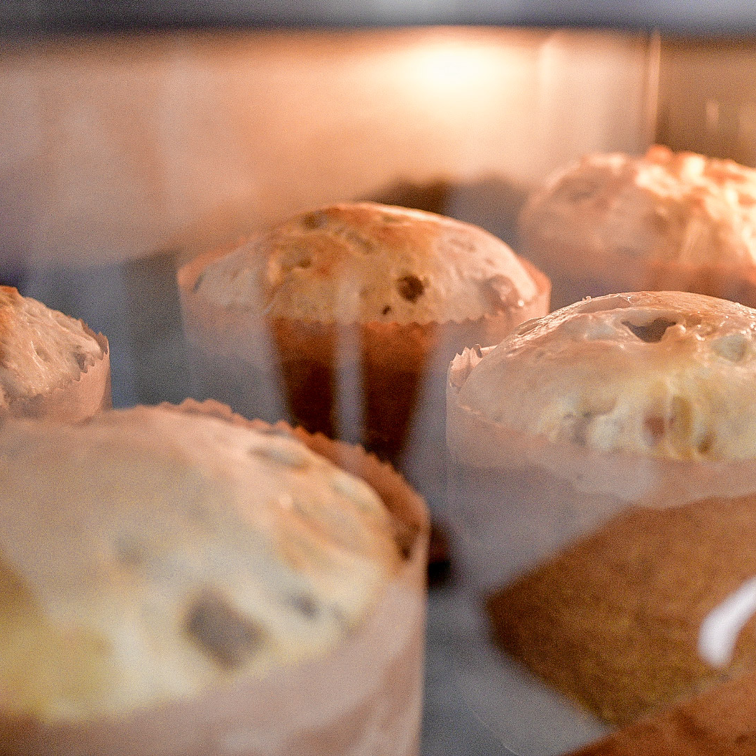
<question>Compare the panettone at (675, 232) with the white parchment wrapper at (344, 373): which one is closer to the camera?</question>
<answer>the white parchment wrapper</answer>
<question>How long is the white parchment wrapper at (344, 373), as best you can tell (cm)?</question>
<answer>around 9.5 centimetres</answer>
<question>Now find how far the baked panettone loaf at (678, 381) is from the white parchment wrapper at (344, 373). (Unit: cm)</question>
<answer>around 9.9 centimetres</answer>
